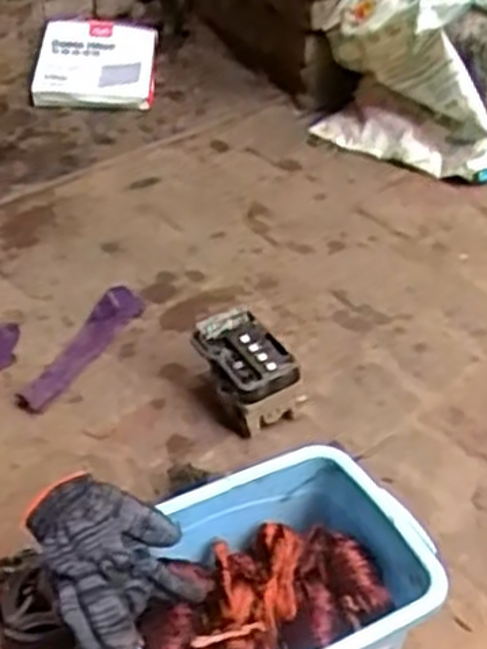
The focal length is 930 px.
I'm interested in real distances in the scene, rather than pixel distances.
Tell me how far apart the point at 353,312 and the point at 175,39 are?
690 mm

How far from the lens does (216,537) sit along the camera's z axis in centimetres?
82.0

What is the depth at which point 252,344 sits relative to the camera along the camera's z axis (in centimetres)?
103.9

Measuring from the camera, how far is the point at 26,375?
1.11 meters

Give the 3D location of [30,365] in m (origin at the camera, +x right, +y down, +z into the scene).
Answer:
(-0.260, 0.051, 1.126)

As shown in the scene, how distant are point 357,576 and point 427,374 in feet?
1.27

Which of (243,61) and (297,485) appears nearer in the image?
(297,485)

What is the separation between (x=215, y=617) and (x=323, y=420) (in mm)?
312

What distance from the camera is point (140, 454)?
103.0 cm

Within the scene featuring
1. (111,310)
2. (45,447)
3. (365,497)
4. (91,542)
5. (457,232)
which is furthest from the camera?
(457,232)

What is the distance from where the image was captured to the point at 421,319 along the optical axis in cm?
118.4

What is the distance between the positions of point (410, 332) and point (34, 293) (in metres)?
0.50

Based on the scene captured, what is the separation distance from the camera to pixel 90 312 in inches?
46.43

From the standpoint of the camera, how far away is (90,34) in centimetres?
158.7

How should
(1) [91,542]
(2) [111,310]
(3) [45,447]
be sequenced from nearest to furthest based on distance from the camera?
(1) [91,542] → (3) [45,447] → (2) [111,310]

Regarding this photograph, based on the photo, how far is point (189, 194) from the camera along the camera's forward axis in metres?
1.39

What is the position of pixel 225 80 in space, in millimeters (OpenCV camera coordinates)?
(-30, -396, 1561)

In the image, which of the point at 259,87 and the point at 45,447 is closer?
the point at 45,447

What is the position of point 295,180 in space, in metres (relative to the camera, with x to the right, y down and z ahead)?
(0.075, -0.209, 1.393)

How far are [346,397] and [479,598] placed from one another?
28.5cm

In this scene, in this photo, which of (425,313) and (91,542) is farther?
(425,313)

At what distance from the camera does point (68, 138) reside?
1.46m

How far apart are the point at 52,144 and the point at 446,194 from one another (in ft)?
1.97
